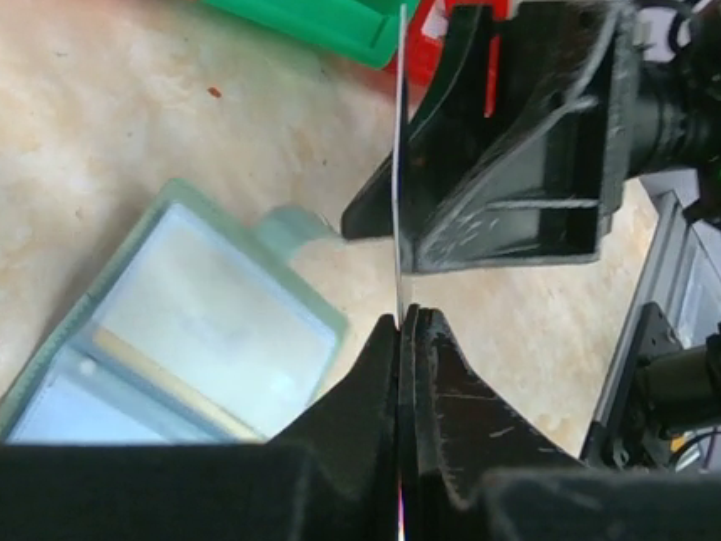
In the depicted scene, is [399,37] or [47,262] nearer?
[47,262]

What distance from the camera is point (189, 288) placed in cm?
30.1

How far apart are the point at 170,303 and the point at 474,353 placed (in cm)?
21.0

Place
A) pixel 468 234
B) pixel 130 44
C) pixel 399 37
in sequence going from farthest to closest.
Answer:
pixel 399 37, pixel 130 44, pixel 468 234

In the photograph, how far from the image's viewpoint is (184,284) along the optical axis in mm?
299

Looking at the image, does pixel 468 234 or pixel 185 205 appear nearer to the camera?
pixel 468 234

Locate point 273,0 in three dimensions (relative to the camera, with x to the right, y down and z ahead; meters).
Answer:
(-0.041, -0.128, 0.342)

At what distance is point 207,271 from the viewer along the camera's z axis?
12.19 inches

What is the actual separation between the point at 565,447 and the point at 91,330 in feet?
1.097

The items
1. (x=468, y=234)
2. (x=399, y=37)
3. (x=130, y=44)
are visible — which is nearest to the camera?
(x=468, y=234)

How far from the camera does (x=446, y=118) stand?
30.8 centimetres

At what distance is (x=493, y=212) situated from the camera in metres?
0.272

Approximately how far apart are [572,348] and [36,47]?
40.0 cm

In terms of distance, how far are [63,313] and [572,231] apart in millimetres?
195

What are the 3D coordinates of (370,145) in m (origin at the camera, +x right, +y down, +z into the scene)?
(0.007, -0.074, 0.428)

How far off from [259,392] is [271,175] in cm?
11.0

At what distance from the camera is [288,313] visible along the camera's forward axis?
1.112 feet

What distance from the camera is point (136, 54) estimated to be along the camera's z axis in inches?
12.76

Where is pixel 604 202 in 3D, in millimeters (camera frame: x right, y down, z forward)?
(97, -27, 282)

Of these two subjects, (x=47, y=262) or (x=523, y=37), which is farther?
(x=523, y=37)

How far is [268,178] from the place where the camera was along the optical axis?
0.360 m

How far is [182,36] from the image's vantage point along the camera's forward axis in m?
0.347

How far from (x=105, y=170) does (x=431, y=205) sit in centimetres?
13.4
